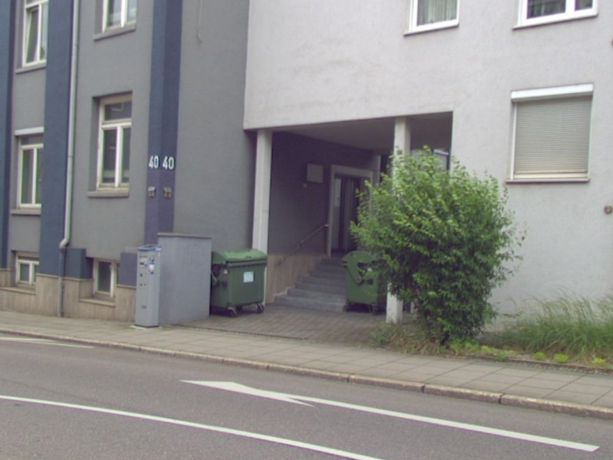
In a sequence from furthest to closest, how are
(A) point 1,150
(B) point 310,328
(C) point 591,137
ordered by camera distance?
(A) point 1,150 > (B) point 310,328 > (C) point 591,137

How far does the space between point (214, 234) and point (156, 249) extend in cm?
240

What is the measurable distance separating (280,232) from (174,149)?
4261 mm

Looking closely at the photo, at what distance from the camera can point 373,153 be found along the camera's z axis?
21399 millimetres

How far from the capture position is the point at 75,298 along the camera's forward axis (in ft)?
54.2

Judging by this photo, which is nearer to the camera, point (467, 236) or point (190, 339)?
point (467, 236)

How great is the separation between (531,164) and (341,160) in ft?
26.9

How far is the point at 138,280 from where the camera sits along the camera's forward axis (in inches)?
597

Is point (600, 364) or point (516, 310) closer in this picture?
point (600, 364)

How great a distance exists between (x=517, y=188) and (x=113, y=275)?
9.31 metres

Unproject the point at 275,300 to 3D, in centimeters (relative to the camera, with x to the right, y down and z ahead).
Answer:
(-81, 179, 1791)

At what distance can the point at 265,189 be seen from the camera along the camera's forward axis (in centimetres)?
1691

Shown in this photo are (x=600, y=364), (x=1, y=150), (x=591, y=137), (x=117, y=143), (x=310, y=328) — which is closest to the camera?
(x=600, y=364)

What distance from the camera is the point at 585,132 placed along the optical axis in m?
12.3

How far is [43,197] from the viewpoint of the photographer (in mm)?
20046

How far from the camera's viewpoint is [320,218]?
19.7 meters

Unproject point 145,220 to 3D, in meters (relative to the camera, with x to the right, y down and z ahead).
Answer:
(-3.53, -0.20, 15.04)

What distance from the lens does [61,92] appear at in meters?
17.2

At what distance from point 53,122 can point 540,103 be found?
1162 cm

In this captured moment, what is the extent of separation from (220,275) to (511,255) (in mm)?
6116

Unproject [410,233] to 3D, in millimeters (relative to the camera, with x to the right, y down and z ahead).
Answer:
(1572, 54, 10739)

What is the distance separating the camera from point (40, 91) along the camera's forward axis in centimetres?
1813
